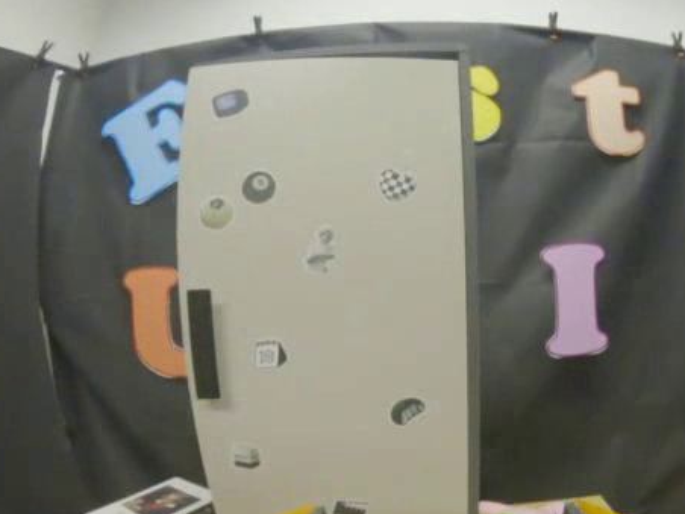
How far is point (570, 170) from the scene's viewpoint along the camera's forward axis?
1126 mm

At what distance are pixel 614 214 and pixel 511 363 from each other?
497 millimetres

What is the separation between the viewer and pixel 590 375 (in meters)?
1.074

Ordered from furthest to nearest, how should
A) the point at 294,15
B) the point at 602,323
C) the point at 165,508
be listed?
the point at 294,15, the point at 602,323, the point at 165,508

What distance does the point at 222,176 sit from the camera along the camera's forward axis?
0.661 meters

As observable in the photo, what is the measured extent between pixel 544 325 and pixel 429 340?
61.9 cm

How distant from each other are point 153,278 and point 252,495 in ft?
2.319

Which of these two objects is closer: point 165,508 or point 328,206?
point 328,206

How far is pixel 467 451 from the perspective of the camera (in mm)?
596

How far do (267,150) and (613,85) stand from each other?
101.6cm

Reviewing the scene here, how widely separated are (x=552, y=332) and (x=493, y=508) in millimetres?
510

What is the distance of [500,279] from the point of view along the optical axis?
1.140 metres

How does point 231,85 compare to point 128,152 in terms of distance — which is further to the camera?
point 128,152

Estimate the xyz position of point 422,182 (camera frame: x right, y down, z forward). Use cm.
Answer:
(9.8, -11.0, 62.4)

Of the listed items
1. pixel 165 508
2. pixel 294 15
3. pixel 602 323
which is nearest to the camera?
pixel 165 508

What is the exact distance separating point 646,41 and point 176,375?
64.65 inches

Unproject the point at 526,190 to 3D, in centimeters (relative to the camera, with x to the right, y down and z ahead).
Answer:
(43.9, -19.9, 115.0)

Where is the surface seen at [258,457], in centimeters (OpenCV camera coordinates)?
(-12.7, 31.1, 63.4)

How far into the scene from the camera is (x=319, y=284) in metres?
0.634

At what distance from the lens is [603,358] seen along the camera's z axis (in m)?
1.072

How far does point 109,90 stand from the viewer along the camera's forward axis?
1323 millimetres

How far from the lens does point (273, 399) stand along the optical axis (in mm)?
635

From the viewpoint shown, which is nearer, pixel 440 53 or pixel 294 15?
pixel 440 53
